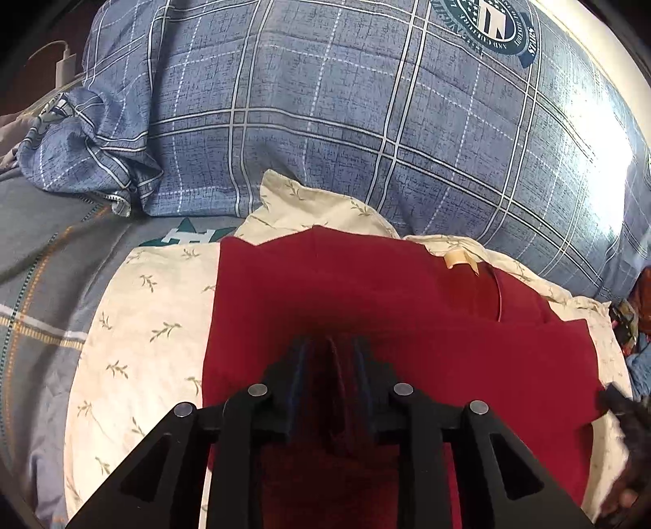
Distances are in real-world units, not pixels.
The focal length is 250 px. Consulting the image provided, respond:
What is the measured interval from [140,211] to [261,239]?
0.553ft

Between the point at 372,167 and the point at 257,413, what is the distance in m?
0.225

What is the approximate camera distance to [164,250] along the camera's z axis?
0.677 ft

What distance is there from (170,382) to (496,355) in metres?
0.242

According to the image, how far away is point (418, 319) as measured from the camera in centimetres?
16.7

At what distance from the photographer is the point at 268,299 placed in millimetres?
148

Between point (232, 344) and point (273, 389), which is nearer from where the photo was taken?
point (273, 389)

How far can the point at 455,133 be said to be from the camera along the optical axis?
7.95 inches

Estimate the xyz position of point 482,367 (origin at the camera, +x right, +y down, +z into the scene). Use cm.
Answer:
(11.7, 6.9, 15.5)

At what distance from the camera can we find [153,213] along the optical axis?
0.246 metres

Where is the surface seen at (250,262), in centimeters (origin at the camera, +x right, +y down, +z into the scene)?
(-5.2, -1.0, 16.2)

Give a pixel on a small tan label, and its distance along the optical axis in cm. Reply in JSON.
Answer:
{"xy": [457, 258], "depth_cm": 23.5}

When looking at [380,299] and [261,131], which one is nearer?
[380,299]

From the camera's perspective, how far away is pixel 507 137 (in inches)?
7.80

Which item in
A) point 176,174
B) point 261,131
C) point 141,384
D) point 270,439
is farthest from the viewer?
point 176,174

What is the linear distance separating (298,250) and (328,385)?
0.100 meters

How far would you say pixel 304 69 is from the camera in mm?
176

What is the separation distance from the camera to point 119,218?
8.11 inches

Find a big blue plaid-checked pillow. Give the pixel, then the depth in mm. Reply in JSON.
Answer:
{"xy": [366, 114], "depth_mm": 198}
